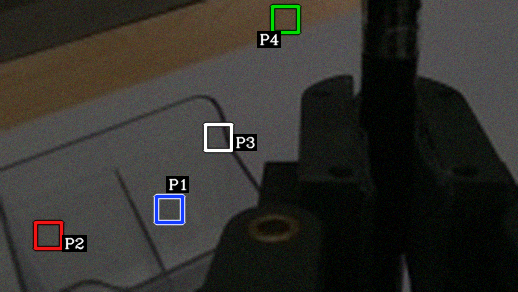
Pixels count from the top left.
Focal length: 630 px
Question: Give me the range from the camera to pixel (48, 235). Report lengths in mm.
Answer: 244 millimetres.

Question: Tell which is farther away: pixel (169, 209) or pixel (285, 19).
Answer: Pixel (285, 19).

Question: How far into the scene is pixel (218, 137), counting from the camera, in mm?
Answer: 256 millimetres.

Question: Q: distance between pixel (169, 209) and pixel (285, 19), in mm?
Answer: 264 millimetres.

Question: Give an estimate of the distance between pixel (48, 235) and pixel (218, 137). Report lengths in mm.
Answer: 73 millimetres.

